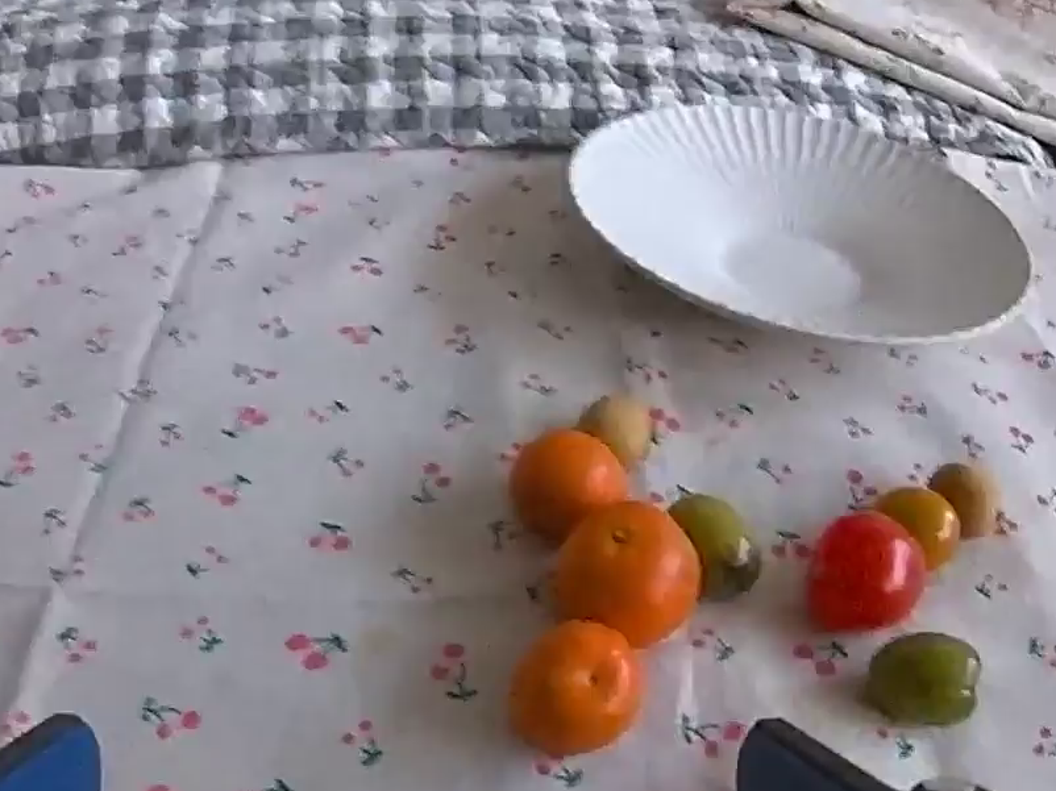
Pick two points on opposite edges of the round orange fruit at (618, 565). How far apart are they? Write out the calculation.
True size: about 4.1 cm
Edges: (564, 543), (697, 597)
Size in pixels = sqrt((697 - 564)^2 + (597 - 543)^2) = 144 px
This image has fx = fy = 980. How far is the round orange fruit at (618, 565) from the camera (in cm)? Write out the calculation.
Distance = focal length * true size / size in pixels = 980 * 4.1 / 144 = 27.9 cm
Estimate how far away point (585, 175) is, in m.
0.418
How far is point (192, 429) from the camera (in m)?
0.365
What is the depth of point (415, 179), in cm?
49.3
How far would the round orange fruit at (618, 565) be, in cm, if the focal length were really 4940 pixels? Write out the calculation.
Distance = focal length * true size / size in pixels = 4940 * 4.1 / 144 = 140.7 cm
